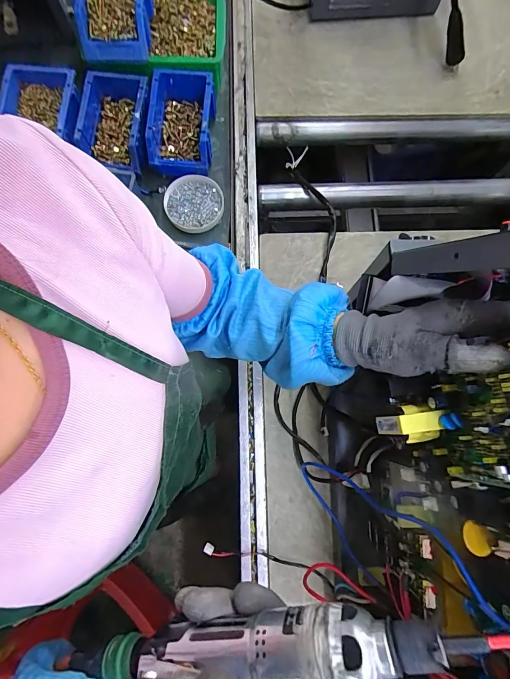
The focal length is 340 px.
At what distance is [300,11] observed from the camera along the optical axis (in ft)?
2.367

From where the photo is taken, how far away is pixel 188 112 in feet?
2.035

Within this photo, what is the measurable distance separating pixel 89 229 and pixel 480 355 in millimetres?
278

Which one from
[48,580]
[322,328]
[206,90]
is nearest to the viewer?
[48,580]

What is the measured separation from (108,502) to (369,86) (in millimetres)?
843

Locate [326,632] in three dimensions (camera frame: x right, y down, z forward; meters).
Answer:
(0.039, 0.160, 0.187)

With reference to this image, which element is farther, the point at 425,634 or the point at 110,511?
the point at 110,511

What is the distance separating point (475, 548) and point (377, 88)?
808 mm

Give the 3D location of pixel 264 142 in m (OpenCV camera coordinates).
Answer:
(0.019, -0.409, 0.712)

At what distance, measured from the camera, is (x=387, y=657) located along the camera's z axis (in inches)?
7.11

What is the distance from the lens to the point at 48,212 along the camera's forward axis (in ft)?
0.664

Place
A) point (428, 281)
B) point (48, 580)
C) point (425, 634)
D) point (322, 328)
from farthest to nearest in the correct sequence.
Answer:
point (322, 328) > point (428, 281) > point (48, 580) > point (425, 634)

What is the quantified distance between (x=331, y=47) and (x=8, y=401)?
0.896 metres

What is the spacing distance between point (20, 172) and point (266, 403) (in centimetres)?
45.3

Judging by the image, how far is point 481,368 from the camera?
0.243 meters

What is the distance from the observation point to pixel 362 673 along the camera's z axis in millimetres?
176

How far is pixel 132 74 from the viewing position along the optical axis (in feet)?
1.867

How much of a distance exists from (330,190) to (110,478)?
0.639 metres

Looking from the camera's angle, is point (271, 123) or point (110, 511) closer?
point (110, 511)

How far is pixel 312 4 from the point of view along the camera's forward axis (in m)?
0.717

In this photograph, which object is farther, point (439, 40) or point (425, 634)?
point (439, 40)

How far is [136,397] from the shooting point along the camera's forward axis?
25.3 centimetres

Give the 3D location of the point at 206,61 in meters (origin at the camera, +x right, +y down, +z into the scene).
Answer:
(-0.084, -0.480, 0.591)
